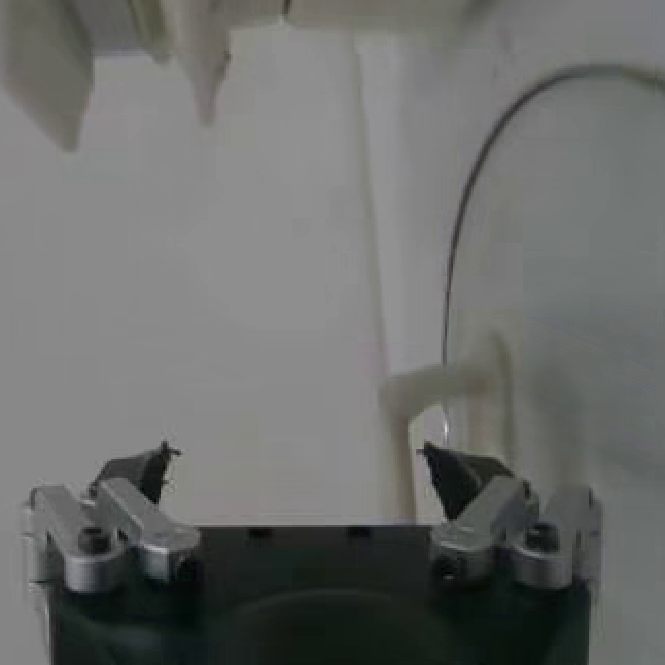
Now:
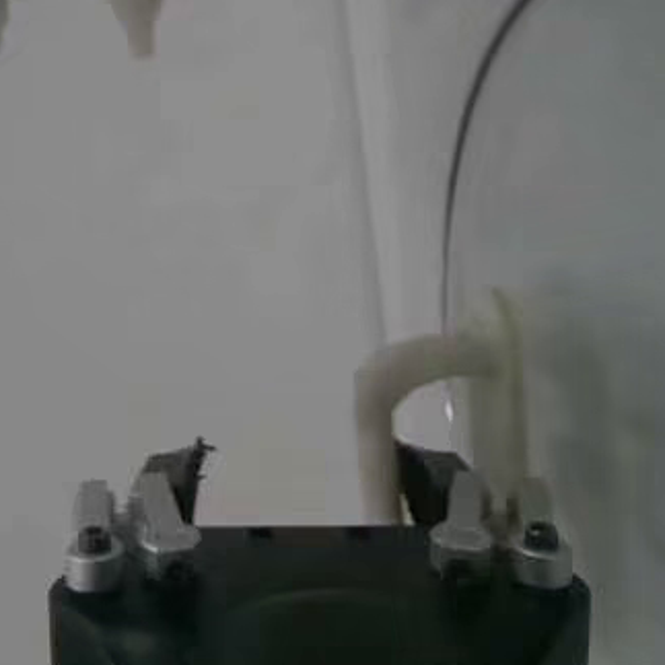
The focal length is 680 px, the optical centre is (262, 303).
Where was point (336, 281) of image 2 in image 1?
[342, 310]
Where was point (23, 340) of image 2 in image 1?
[54, 353]
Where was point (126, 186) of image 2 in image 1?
[155, 216]
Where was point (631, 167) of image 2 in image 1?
[594, 250]
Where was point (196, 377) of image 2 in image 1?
[211, 393]
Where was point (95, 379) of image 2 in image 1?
[119, 391]
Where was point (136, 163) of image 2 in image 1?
[166, 196]
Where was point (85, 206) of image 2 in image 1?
[117, 233]
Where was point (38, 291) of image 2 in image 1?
[70, 308]
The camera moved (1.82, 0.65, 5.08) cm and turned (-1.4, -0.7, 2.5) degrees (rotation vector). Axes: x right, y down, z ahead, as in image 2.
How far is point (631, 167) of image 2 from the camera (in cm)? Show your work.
In image 1: (594, 250)
Lens distortion: small
With the camera's turn undone = (594, 250) rotated by (1.4, 0.7, -2.5) degrees = (602, 218)
Shift in y = 218 - 167 = 51 px
Pixels from centre = 218 - 303 = -85 px
Depth = (focal length * move down - pixels from centre * move ahead) / shift = (680 * 0.65 - (-85) * 5.08) / 51 = (442 - (-431.8)) / 51 = 873.8 / 51 = 17.1 cm
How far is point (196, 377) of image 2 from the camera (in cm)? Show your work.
In image 1: (211, 393)
Lens distortion: small
With the camera's turn undone = (211, 393) rotated by (1.4, 0.7, -2.5) degrees = (223, 378)
Shift in x = 223 - 196 = 27 px
Pixels from centre = 223 - 262 = -39 px
Depth = (focal length * move right - pixels from centre * move ahead) / shift = (680 * 1.82 - (-39) * 5.08) / 27 = (1237.6 - (-198.12)) / 27 = 1435.72 / 27 = 53.2 cm
